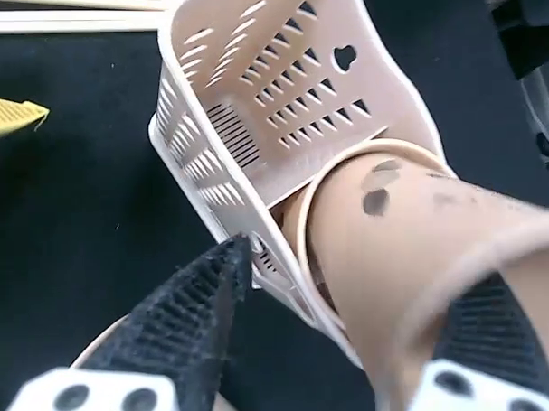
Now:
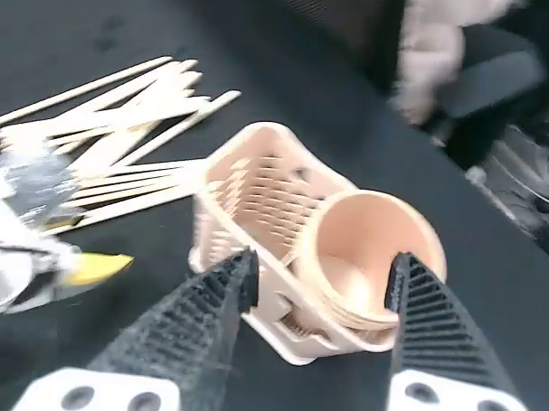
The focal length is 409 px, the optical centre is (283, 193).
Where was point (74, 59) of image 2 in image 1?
out of view
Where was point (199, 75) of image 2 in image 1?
out of view
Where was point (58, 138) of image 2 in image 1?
out of view
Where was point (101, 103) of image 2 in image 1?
out of view
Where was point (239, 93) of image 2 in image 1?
out of view
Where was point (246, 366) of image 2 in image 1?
hidden
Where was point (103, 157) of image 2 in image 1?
out of view
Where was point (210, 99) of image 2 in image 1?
out of view
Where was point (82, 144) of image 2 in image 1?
out of view
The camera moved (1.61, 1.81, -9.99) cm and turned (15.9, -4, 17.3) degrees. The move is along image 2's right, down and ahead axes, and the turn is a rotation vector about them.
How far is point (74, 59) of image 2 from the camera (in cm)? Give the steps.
In image 1: out of view, so can't triangulate
Depth by eye ≈ 43.8 cm
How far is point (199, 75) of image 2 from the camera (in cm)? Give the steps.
In image 1: out of view, so can't triangulate
Depth by eye ≈ 46.4 cm
